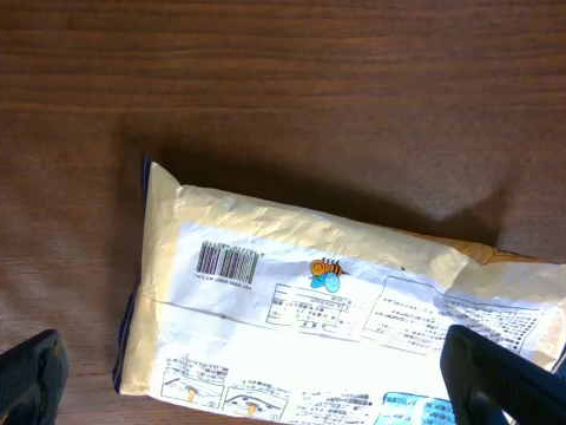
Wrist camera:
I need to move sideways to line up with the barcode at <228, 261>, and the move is 1.2 centimeters to the left.
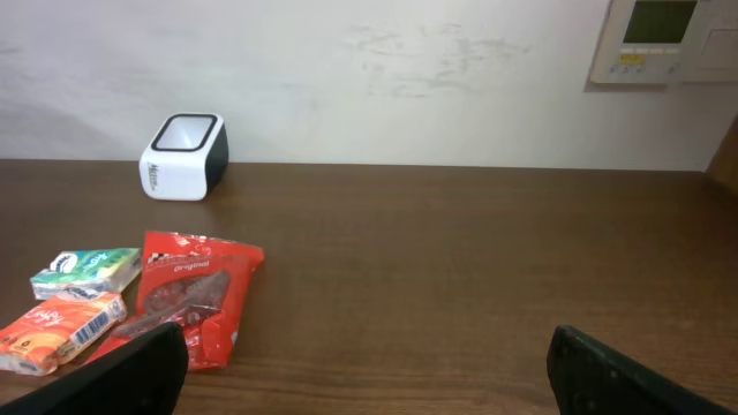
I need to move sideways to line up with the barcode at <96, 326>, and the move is 21.3 centimeters to the left.
